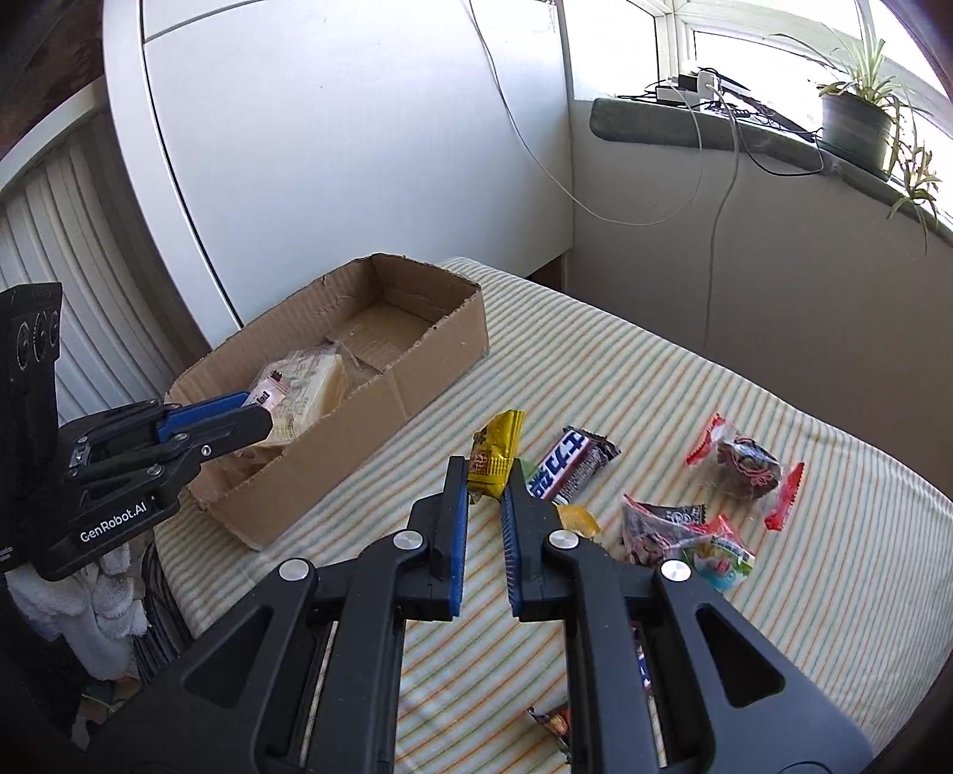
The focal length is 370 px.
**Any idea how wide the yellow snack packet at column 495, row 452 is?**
1.4 centimetres

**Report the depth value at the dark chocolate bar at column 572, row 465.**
20.5 centimetres

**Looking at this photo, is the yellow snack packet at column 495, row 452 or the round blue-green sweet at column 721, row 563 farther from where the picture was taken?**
the round blue-green sweet

